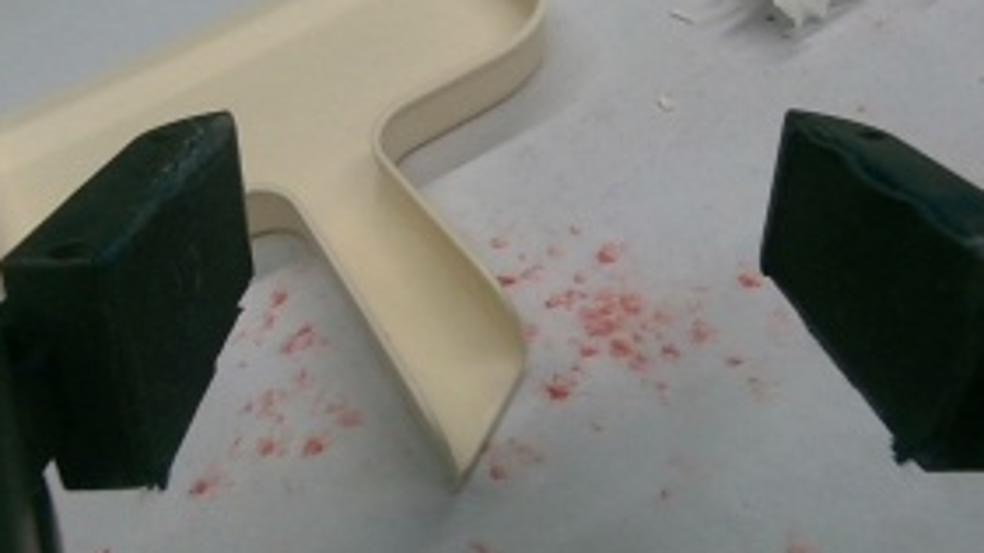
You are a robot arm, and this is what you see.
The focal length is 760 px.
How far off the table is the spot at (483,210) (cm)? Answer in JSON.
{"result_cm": 0.0}
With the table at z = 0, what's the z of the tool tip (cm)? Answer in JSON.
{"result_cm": 7.0}
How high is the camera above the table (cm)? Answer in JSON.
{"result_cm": 15.0}
